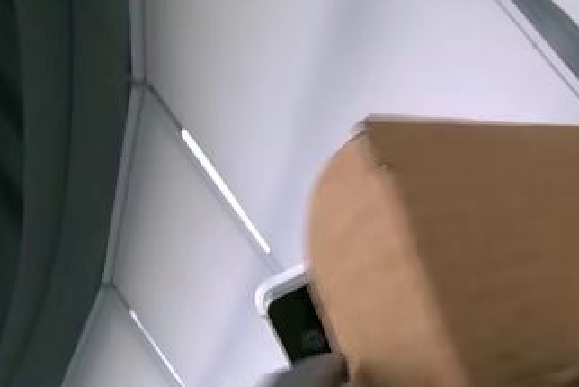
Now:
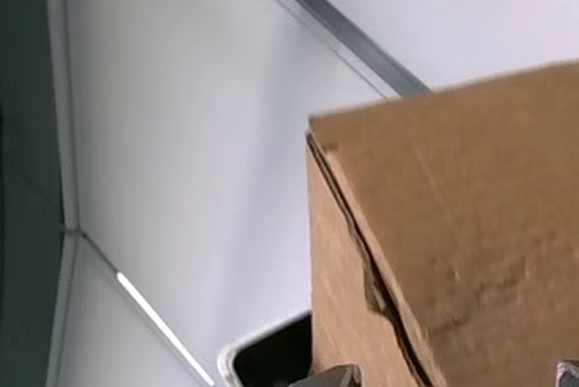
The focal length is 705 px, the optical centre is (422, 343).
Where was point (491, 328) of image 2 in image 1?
moved
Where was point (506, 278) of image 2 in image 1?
moved
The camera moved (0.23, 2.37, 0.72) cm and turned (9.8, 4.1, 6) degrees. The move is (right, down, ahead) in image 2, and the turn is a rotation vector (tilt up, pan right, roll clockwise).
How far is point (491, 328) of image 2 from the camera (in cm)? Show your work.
Match in image 1: it moved, so can't triangulate
Estimated depth ≈ 11.7 cm
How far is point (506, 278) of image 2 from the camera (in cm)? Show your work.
Match in image 1: it moved, so can't triangulate
Estimated depth ≈ 12.1 cm
